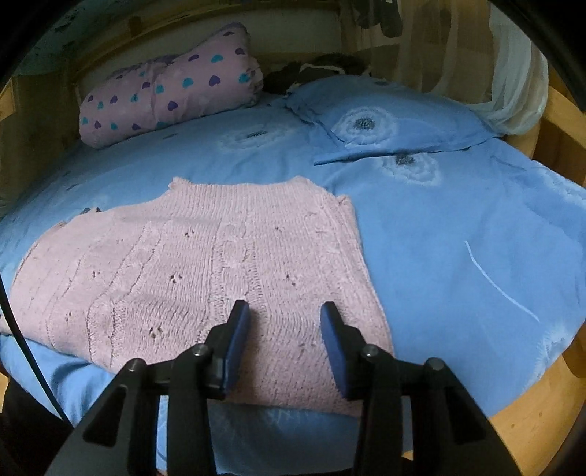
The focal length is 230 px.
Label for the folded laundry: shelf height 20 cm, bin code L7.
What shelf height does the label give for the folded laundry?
The label gives a shelf height of 20 cm.
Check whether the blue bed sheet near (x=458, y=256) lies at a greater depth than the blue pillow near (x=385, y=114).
Nope
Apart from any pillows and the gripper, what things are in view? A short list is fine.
pink fabric, blue bed sheet, dark cloth, sheer curtain
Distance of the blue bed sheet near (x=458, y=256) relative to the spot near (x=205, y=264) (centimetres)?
21.5
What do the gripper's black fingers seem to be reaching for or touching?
The fingers are right at a piece of fuzzy pale pink fabric.
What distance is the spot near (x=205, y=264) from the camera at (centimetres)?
15.0
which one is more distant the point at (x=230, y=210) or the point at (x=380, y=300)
point at (x=230, y=210)
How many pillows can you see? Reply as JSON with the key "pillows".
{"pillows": 2}
